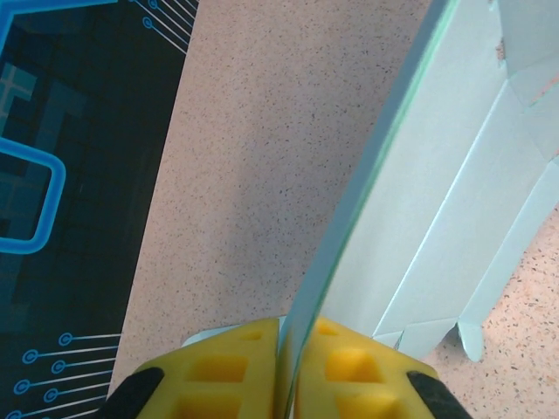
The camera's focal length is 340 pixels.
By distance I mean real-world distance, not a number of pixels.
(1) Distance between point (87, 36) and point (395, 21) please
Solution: around 41.8 cm
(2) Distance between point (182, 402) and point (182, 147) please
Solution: around 54.6 cm
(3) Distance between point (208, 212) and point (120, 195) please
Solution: around 14.8 cm
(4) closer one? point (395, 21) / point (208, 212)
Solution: point (395, 21)
